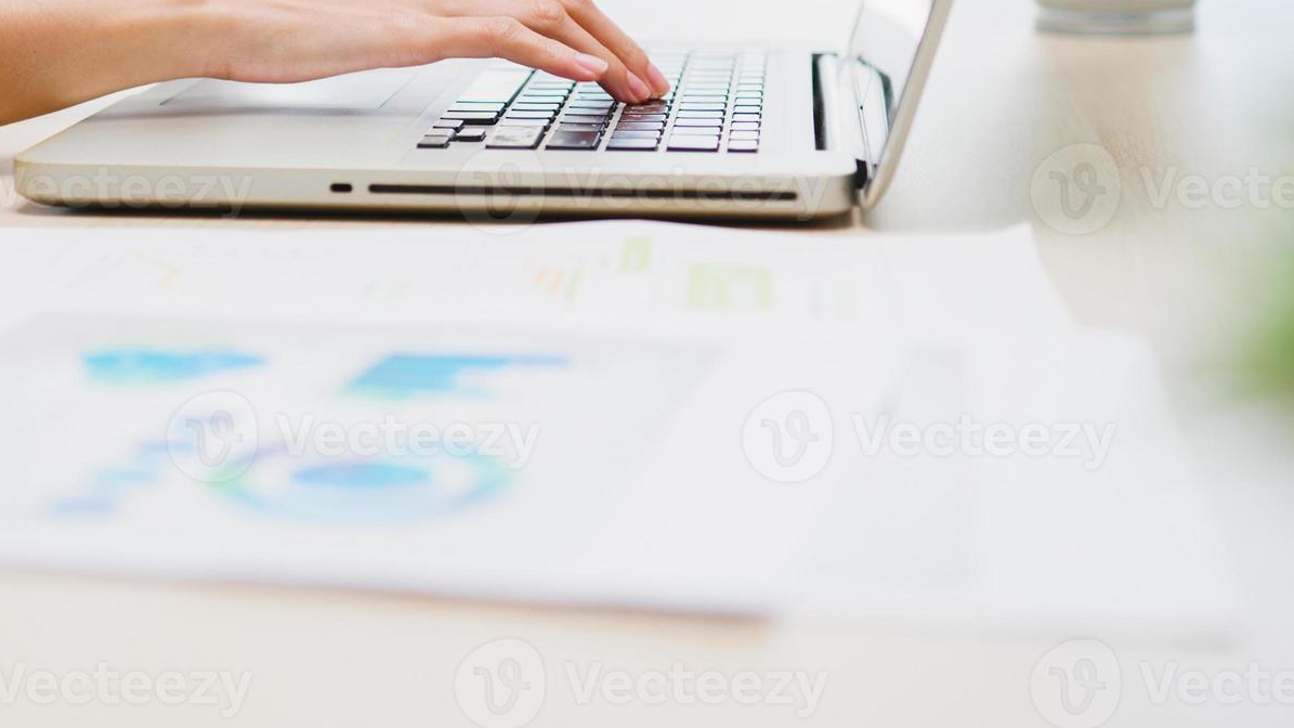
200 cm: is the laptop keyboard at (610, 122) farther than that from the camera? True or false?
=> false
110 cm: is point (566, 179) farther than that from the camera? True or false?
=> false
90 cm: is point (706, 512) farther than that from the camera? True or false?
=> false
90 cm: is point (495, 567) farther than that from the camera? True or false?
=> false
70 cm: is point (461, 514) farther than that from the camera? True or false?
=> false
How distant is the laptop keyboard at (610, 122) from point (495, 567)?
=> 26.5 cm
